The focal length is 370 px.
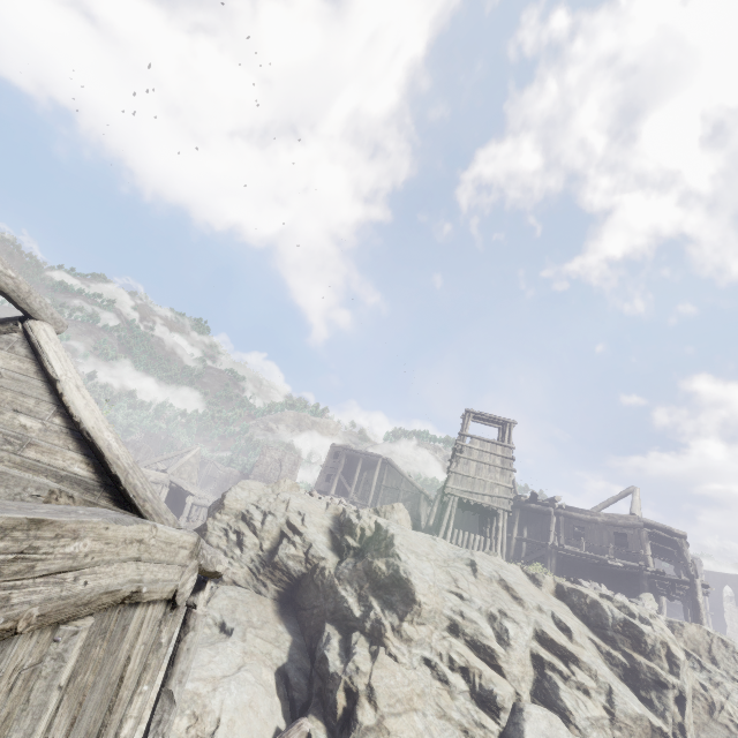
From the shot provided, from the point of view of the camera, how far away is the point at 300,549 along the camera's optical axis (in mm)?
13750

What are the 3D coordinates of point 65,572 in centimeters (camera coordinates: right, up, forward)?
(-247, -166, 300)

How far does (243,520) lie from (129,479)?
10592 mm

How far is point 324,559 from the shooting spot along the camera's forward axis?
43.9ft

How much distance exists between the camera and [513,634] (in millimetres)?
11180

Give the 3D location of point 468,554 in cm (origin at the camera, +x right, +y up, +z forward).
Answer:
(373, -691, 1378)

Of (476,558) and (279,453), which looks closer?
(476,558)

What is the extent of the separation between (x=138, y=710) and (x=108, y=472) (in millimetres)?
3175

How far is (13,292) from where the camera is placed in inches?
249

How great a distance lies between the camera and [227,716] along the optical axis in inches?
328

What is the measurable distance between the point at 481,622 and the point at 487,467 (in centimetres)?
1136

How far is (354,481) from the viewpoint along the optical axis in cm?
4125

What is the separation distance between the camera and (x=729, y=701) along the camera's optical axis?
12.3 meters

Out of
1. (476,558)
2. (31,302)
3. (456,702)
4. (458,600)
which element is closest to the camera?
(31,302)

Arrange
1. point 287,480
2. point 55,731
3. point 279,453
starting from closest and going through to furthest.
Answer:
1. point 55,731
2. point 287,480
3. point 279,453

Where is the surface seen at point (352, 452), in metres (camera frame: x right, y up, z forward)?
(-1.96, -9.80, 43.25)

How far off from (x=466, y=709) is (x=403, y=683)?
77.6 inches

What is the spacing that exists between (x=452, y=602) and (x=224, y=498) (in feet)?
31.8

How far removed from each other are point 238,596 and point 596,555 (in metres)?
20.7

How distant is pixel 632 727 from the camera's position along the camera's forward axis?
10.8 m

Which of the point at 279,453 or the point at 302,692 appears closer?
the point at 302,692

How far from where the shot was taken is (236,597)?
13.0 m

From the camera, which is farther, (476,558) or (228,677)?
(476,558)
